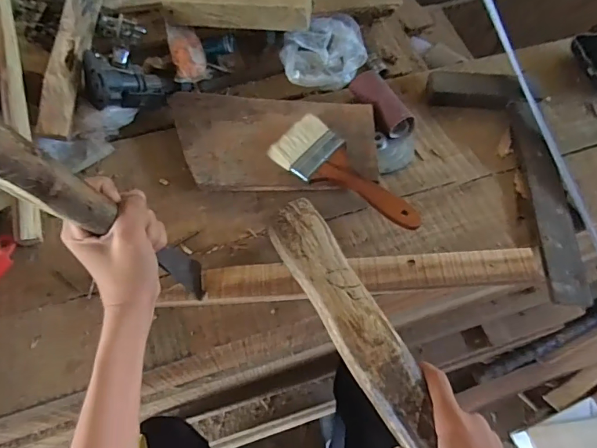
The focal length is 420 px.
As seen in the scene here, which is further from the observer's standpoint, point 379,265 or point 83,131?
point 83,131

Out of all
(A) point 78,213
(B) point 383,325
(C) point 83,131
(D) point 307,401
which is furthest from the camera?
(D) point 307,401

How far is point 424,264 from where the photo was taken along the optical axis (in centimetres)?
44.2

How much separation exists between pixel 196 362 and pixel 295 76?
37.9cm

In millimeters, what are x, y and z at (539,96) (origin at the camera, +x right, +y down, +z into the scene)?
(335, -178, 593)

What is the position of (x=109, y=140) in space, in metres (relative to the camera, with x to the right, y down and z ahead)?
(-0.246, -0.109, 0.542)

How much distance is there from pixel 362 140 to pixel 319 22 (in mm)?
202

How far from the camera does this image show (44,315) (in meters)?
0.422

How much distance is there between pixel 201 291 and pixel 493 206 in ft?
1.139

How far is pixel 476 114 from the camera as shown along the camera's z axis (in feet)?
1.913

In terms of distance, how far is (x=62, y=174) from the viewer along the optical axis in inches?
10.18

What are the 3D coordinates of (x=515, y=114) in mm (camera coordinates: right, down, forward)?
(285, -144, 561)

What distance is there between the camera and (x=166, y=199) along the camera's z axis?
1.601ft

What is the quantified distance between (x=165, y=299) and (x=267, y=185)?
0.558 feet

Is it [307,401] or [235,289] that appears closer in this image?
[235,289]

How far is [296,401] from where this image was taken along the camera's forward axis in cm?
73.3

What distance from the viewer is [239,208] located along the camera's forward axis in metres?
0.493

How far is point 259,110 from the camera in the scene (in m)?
0.536

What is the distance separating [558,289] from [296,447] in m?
0.689

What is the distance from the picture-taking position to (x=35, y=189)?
0.800 ft

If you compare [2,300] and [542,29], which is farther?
[542,29]

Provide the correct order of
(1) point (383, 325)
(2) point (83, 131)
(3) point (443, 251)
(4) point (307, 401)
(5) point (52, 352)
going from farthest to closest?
(4) point (307, 401)
(2) point (83, 131)
(3) point (443, 251)
(5) point (52, 352)
(1) point (383, 325)

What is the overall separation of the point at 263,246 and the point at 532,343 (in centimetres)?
75.9
